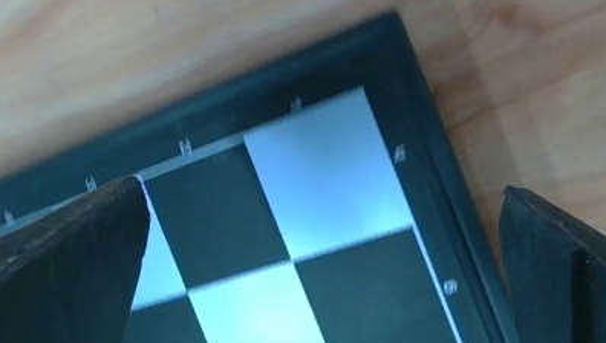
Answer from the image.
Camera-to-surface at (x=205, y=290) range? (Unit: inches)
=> 7.5 in.
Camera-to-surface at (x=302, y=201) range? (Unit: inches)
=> 6.8 in.
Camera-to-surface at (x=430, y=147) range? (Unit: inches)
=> 6.2 in.
